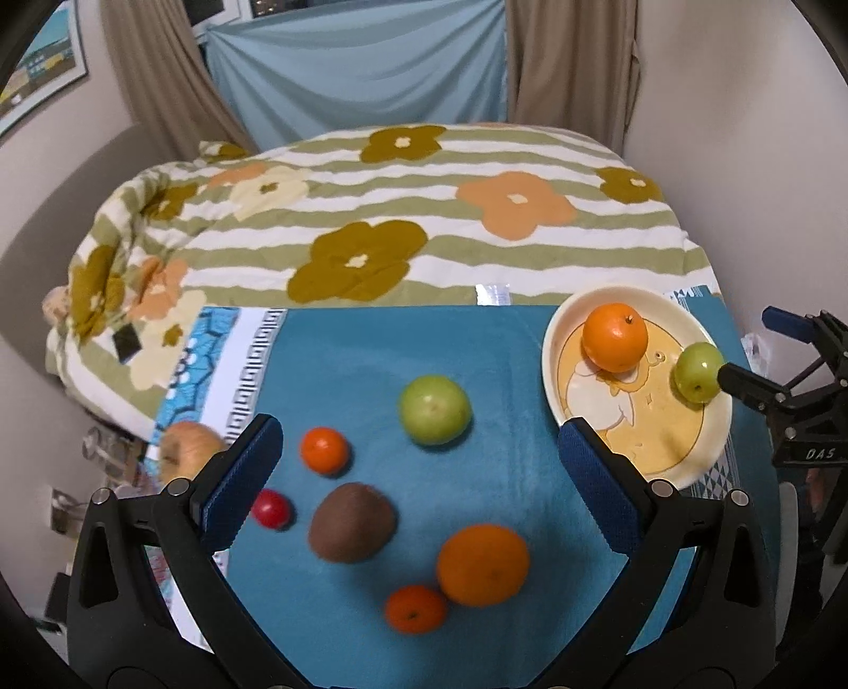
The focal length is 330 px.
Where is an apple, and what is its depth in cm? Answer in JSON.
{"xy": [434, 407], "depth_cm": 21.2}
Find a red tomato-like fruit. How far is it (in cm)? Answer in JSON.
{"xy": [272, 510], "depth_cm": 19.0}
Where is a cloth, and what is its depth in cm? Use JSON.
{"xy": [298, 75], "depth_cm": 103.2}
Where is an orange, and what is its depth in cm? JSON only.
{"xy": [484, 563], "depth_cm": 14.8}
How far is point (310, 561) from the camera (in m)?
0.186
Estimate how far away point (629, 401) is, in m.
0.235
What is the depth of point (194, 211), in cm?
80.9
